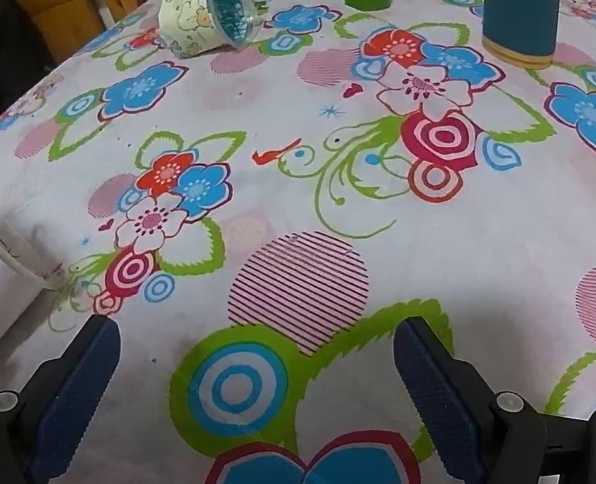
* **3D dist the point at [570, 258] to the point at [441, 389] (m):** 0.115
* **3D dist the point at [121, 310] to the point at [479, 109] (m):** 0.236
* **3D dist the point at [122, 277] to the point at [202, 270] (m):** 0.043
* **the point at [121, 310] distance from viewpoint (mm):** 168
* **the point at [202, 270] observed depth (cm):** 17.6
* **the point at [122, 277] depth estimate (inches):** 7.1
